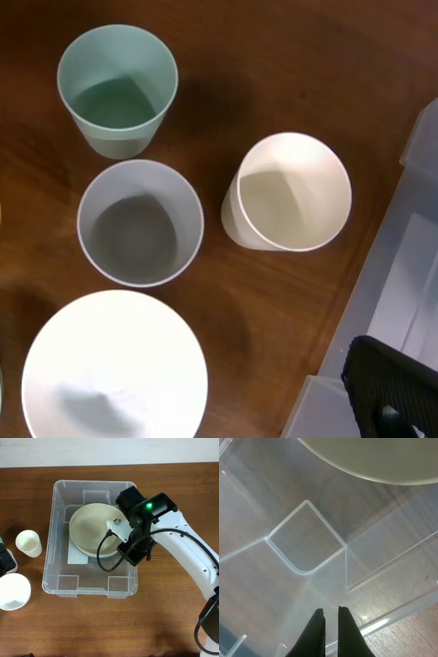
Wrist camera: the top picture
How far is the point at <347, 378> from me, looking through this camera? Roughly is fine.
approx. 0.10 meters
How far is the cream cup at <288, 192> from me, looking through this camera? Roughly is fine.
approx. 0.33 meters
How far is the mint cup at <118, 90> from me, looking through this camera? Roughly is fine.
approx. 0.31 meters
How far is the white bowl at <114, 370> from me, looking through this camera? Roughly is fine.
approx. 0.29 meters
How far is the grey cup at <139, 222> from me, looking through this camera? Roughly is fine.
approx. 0.31 meters
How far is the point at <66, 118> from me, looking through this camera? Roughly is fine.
approx. 0.32 meters
